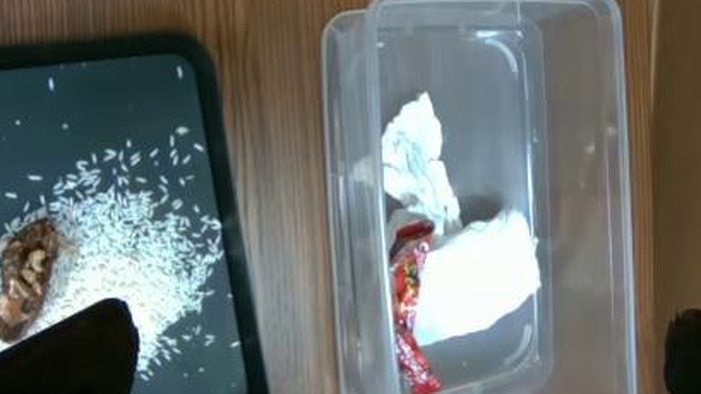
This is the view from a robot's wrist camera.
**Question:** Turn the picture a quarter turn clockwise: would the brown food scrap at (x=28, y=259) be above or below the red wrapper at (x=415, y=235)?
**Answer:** above

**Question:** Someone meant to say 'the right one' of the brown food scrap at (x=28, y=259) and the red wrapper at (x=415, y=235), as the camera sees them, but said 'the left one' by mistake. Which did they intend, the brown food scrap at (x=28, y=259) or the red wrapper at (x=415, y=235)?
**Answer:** the red wrapper

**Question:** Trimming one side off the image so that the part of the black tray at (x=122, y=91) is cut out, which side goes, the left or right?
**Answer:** left

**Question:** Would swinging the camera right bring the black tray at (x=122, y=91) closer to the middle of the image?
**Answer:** no

